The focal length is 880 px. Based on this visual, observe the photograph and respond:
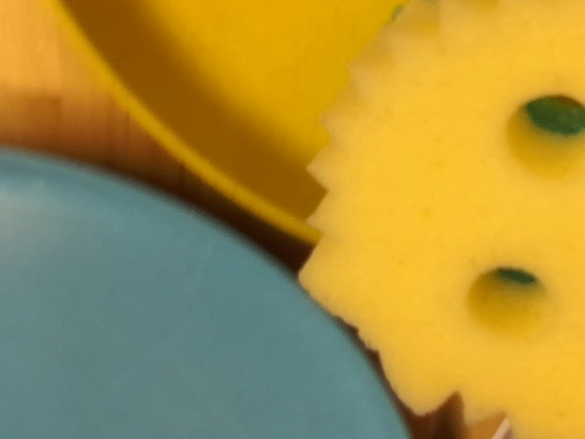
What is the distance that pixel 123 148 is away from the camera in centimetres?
24.9

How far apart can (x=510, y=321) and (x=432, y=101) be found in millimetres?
45

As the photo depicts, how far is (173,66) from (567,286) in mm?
123

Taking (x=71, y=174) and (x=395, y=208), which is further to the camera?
(x=71, y=174)

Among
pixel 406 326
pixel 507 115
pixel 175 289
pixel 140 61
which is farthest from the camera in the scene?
pixel 175 289

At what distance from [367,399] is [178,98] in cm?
10.6

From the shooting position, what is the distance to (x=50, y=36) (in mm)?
240

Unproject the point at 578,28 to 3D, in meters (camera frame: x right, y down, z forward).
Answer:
(0.043, -0.029, 0.128)

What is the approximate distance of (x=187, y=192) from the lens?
0.828 feet

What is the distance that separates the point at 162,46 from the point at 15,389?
0.374ft

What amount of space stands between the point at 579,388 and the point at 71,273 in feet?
0.509

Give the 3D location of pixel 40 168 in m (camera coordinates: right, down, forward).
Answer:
(-0.061, -0.013, 0.235)

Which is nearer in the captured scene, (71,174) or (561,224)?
(561,224)

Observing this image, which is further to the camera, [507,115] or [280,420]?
[280,420]

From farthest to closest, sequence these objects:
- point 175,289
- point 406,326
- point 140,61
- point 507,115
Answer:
point 175,289, point 140,61, point 406,326, point 507,115

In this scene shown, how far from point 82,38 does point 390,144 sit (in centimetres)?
9.9

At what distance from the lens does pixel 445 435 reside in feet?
0.907

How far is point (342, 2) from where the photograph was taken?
0.227 meters

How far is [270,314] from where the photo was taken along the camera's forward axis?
261 mm

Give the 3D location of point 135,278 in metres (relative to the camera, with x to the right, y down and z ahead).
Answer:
(-0.043, 0.017, 0.260)

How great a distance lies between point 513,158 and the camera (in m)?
0.139

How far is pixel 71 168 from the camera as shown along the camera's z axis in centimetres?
22.8

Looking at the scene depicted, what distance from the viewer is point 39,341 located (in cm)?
27.0
